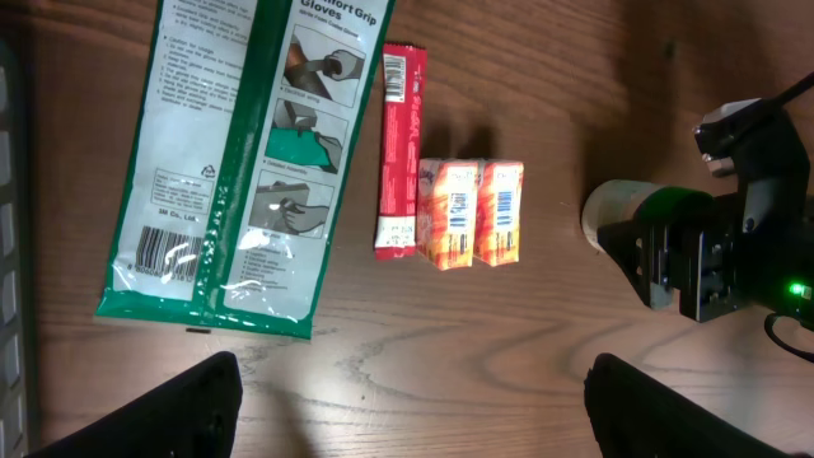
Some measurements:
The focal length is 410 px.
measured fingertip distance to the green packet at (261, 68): 234 mm
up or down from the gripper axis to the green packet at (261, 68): up
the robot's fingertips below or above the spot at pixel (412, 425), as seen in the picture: above
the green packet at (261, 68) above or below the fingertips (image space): above
